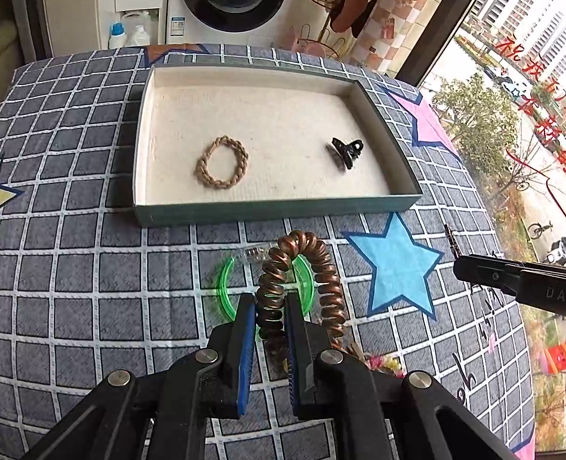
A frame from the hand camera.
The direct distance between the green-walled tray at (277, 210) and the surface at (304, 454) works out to 210 mm.
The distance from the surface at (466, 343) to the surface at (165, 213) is 341 mm.
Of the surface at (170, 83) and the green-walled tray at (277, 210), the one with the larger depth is the surface at (170, 83).
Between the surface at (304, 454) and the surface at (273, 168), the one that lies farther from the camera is the surface at (273, 168).
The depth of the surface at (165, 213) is 213 mm.
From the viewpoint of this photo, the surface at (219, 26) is 1043 mm away.
